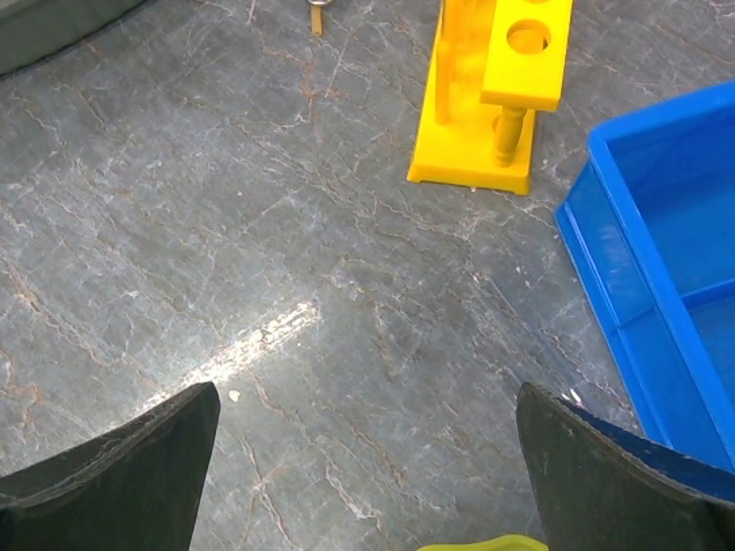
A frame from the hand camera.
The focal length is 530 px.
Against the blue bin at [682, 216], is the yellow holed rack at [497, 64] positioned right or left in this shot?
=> left
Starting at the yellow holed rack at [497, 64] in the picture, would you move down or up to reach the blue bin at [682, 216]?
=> down
